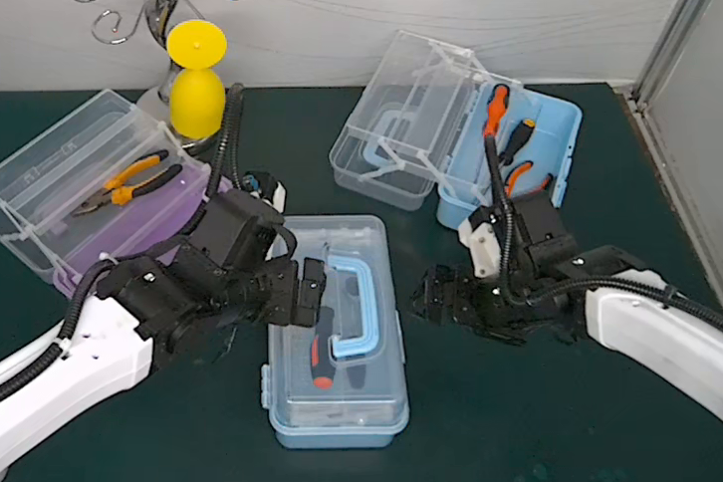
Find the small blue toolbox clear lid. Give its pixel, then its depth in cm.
(403, 140), 103.9 cm
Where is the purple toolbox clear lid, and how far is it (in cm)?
(107, 165), 99.8 cm
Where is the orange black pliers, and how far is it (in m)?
(132, 181), 0.994 m
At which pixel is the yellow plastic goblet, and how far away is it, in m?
(198, 96), 0.984 m
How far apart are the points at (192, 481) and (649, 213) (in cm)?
77.4
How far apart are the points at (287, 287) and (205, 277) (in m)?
0.128
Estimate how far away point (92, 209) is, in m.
0.972
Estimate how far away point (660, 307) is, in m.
0.578
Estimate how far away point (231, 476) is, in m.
0.846
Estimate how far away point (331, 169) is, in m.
1.094
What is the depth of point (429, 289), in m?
0.813
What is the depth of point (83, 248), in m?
0.950
